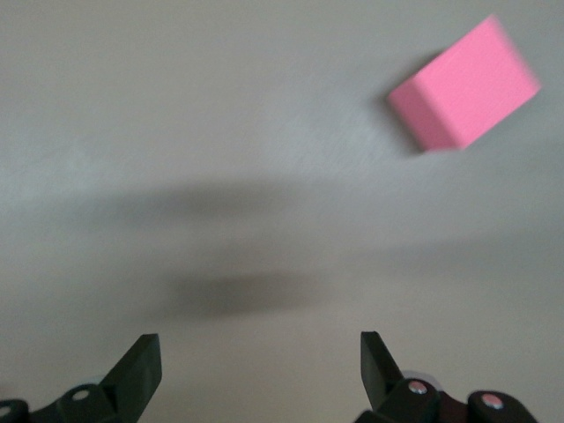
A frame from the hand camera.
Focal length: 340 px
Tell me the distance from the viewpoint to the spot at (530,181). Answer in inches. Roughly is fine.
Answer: About 11 in.
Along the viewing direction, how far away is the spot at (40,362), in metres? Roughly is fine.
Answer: About 0.31 m.
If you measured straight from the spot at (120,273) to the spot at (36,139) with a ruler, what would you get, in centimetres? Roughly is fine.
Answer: About 13 cm.
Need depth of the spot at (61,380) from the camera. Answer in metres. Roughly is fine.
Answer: About 0.32 m.
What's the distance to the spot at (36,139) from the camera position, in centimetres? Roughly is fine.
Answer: About 29 cm.
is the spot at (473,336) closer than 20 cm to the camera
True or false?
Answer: False.
